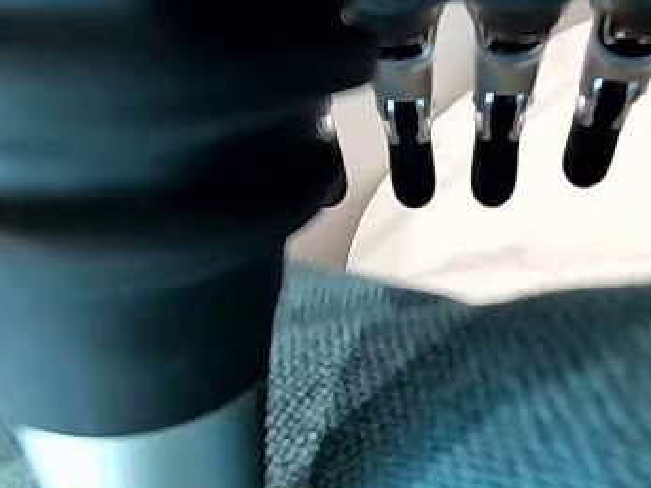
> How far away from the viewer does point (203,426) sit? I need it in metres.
About 0.064 m from the camera.
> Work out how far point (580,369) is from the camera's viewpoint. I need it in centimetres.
It's about 7.4 cm away.
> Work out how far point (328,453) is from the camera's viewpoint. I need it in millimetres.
It's roughly 87 mm from the lens.
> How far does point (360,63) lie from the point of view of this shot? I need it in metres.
Roughly 0.067 m.
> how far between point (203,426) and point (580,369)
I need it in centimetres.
approx 4.8 cm
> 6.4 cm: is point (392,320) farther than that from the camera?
yep
